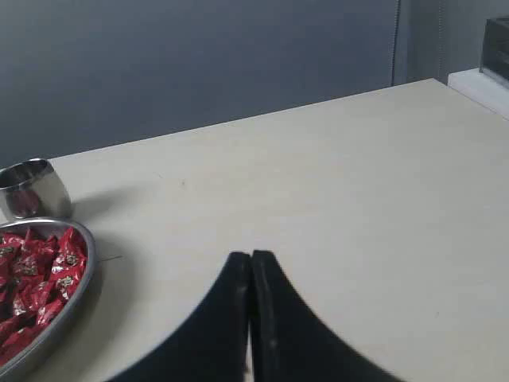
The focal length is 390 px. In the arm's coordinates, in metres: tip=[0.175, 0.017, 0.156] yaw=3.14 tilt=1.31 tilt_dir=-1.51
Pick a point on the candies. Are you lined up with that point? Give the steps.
Candies: pixel (40, 278)
Going straight down, the gripper lands: below the picture
Gap right in the picture ≈ -0.257 m
Gap up in the picture ≈ 0.190 m
Picture right, in the arm's axes = (cos(yaw), sin(yaw)) = (cos(3.14), sin(3.14)) = (-1.000, 0.002)
Picture up, in the arm's axes = (-sin(yaw), cos(yaw)) = (-0.002, -1.000)
Move = gap right * picture right + gap up * picture up = -0.257 * (-1.000, 0.002) + 0.190 * (-0.002, -1.000) = (0.257, -0.191) m
Goal = tip + move = (0.175, 0.017) + (0.257, -0.191) = (0.432, -0.174) m
Length of the move = sqrt(0.257^2 + (-0.191)^2) = 0.320 m
Lined up (within 0.02 m)? 0.320 >= 0.02, so no
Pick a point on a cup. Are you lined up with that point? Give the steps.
Cup: pixel (33, 188)
Going straight down, the gripper lands: below the picture
Gap right in the picture ≈ -0.283 m
Gap up in the picture ≈ 0.287 m
Picture right, in the arm's axes = (cos(yaw), sin(yaw)) = (cos(3.14), sin(3.14)) = (-1.000, 0.002)
Picture up, in the arm's axes = (-sin(yaw), cos(yaw)) = (-0.002, -1.000)
Move = gap right * picture right + gap up * picture up = -0.283 * (-1.000, 0.002) + 0.287 * (-0.002, -1.000) = (0.282, -0.288) m
Goal = tip + move = (0.175, 0.017) + (0.282, -0.288) = (0.457, -0.271) m
Length of the move = sqrt(0.282^2 + (-0.288)^2) = 0.403 m
Lined up (within 0.02 m)? 0.403 >= 0.02, so no
